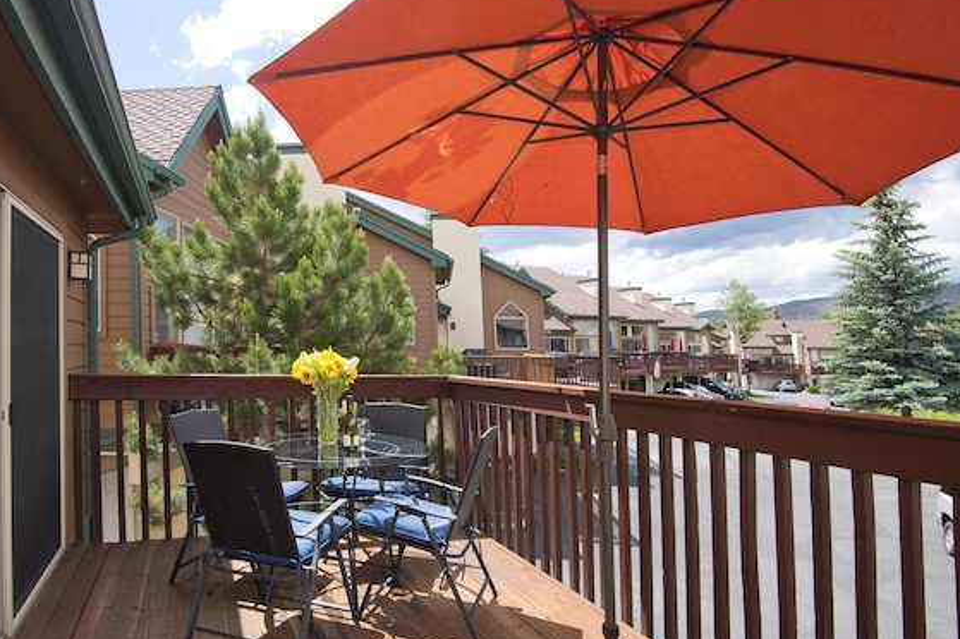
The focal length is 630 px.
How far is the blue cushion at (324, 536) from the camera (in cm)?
288.4
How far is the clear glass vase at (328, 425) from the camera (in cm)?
345.5
